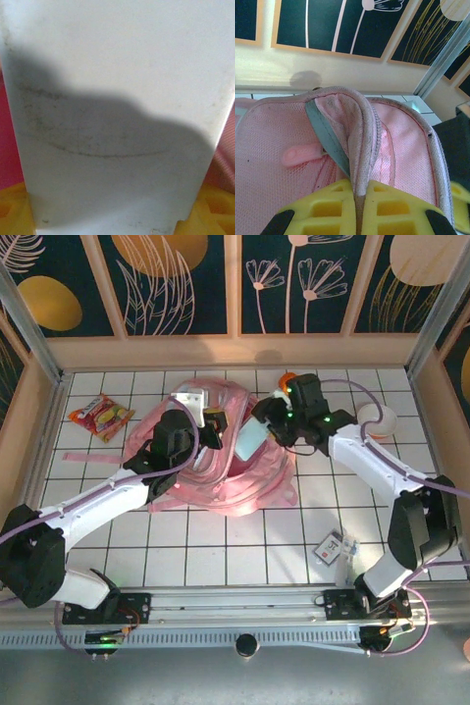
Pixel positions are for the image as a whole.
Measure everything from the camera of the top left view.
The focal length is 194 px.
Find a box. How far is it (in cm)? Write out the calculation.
Location: (114, 98)
Edges: (12, 117), (227, 117)
Apparent span = 227 - 12 = 215 px
True span ≈ 6.2 cm
Distance = focal length · true span / apparent span = 194 · 6.2 / 215 = 5.6 cm
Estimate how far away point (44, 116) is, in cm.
5.7
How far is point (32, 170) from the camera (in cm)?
6.6
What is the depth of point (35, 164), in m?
0.065
